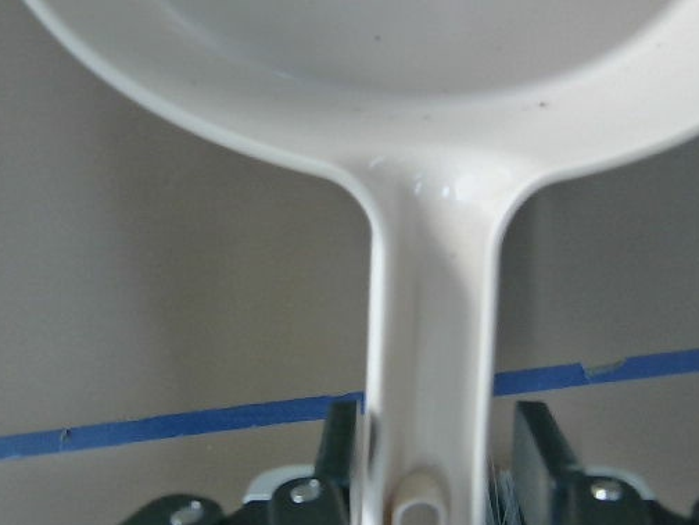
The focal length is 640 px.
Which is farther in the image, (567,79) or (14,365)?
(14,365)

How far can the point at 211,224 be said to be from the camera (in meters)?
0.208

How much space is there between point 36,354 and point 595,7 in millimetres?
209

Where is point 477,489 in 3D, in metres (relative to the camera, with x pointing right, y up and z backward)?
(0.030, -0.053, -0.147)

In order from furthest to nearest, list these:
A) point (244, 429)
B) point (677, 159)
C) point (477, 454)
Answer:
point (244, 429)
point (677, 159)
point (477, 454)

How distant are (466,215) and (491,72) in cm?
6.0

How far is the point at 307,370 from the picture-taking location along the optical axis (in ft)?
0.726

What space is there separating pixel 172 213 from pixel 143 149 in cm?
2.1

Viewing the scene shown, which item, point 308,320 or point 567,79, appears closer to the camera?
point 567,79

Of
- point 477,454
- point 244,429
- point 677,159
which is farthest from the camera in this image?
point 244,429

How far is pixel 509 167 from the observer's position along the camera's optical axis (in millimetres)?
157

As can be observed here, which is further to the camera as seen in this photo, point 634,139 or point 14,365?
point 14,365

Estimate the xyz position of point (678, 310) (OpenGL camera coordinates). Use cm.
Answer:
(11.6, -1.7, -21.9)

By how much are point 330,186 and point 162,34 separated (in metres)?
0.064

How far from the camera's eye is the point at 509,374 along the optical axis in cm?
22.2

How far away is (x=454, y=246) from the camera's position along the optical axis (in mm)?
155

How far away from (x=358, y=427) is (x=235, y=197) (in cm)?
9.5

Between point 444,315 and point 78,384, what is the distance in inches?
5.37

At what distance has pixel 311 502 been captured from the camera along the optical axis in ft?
0.330

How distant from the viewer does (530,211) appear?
0.685 ft

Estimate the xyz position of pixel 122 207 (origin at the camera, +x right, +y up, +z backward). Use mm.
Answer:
(-71, 17, -206)

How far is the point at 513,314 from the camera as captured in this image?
0.714 ft

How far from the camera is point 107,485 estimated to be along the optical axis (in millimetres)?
231
